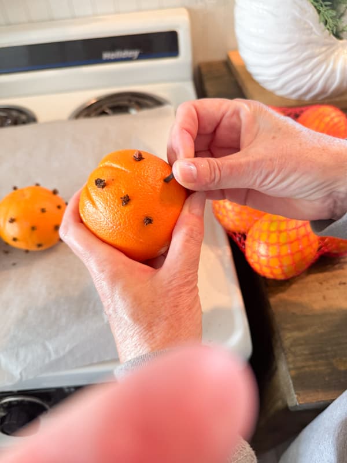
closest between the orange at pixel x=132, y=202 and the orange in mesh bag at pixel x=280, y=246:
the orange
width of the orange in mesh bag at pixel x=280, y=246:
3 inches
the orange at pixel x=132, y=202 width estimate:
3 inches
estimated 3D distance, the orange at pixel x=132, y=202 to the orange in mesh bag at pixel x=280, y=246:
7 inches
